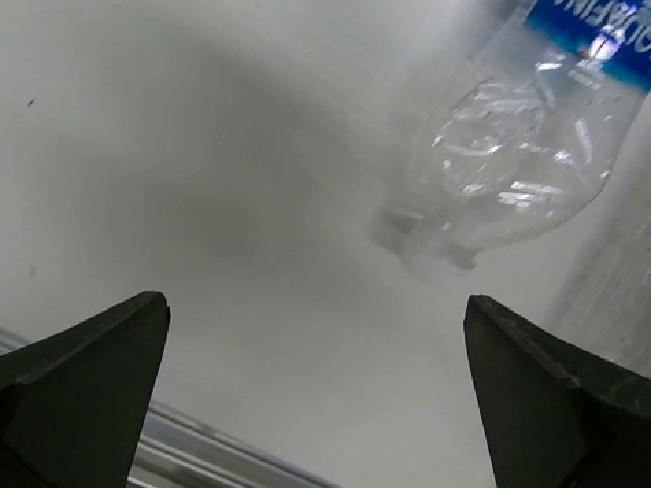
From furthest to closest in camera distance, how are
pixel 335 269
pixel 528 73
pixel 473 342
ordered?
pixel 335 269
pixel 528 73
pixel 473 342

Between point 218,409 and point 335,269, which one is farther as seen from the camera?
point 218,409

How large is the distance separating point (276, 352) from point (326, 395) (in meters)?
0.04

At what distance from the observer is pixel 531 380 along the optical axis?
0.324ft

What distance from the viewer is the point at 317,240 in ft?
0.87

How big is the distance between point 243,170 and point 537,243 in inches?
5.81

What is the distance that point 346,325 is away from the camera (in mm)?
289

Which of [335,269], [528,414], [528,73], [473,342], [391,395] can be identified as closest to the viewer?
[528,414]

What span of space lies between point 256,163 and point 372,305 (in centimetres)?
9.5

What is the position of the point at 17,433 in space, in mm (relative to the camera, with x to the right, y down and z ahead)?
(-47, 29, 82)

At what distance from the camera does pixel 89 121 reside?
240mm

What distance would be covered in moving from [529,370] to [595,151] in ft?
0.41

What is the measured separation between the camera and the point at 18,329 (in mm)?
295

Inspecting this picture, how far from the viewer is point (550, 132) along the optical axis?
0.20 metres

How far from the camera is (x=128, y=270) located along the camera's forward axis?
0.28 metres

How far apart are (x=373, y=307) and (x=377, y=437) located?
0.10m

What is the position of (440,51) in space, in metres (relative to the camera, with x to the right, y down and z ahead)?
(0.048, -0.080, 0.223)

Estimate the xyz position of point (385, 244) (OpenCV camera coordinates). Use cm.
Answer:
(3.0, 0.0, 26.6)

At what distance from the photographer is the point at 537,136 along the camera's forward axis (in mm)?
215

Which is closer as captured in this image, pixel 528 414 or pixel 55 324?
pixel 528 414

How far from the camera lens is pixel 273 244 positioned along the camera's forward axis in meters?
0.27

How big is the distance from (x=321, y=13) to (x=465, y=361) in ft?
0.64

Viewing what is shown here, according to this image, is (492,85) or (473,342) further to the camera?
(492,85)
